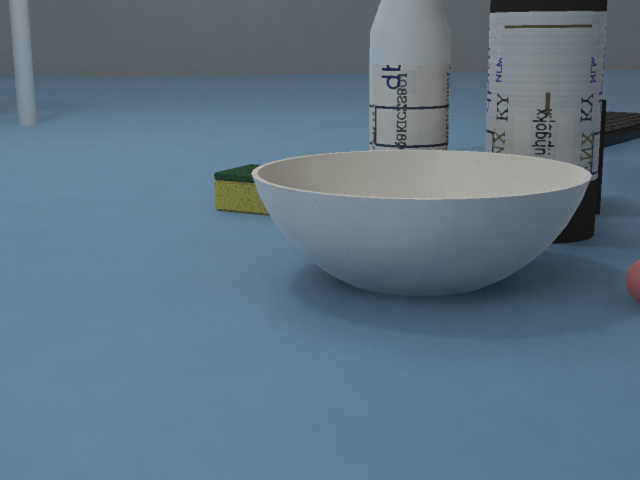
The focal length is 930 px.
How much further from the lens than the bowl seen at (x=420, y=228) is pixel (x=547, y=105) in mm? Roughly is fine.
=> About 157 mm.
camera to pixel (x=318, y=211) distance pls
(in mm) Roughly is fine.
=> About 456 mm.
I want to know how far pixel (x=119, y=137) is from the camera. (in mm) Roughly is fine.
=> About 1278 mm.
